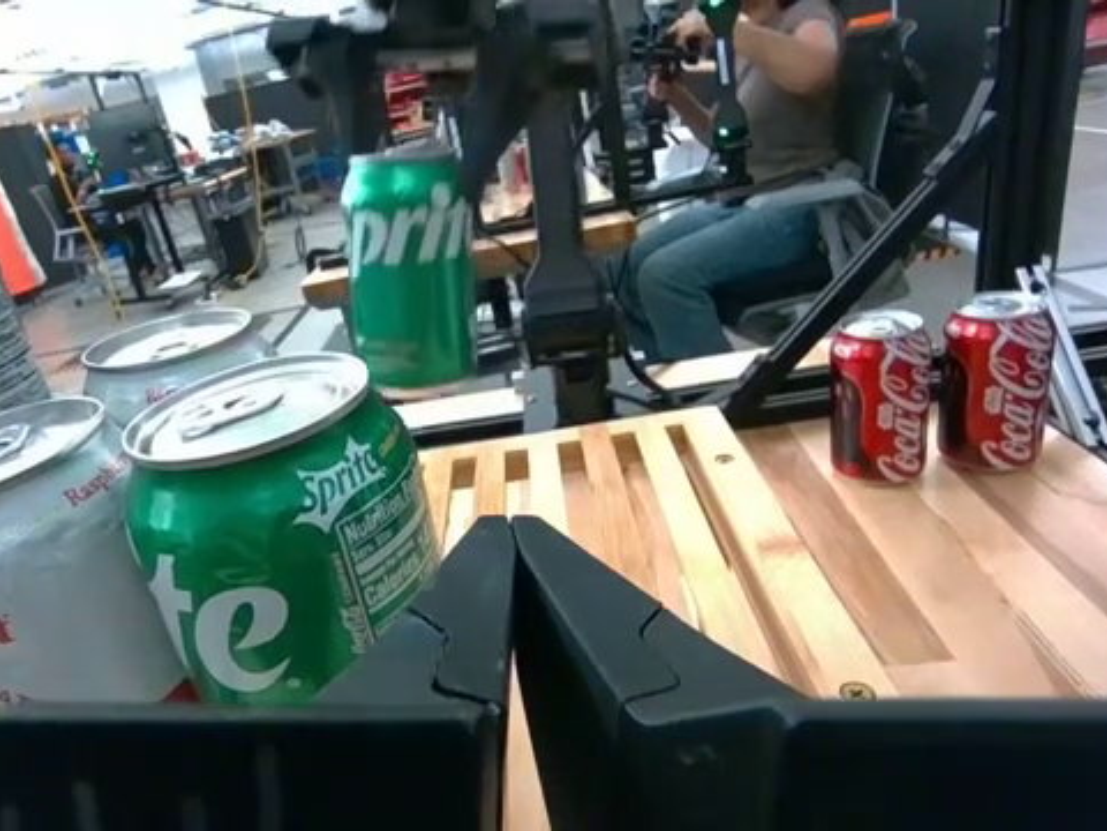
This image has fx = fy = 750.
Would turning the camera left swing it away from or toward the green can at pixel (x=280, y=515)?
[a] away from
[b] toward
b
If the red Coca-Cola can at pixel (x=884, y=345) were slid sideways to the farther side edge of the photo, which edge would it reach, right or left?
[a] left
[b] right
a
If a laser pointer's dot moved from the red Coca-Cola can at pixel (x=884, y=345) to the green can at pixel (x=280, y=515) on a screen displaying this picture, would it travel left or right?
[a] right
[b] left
b
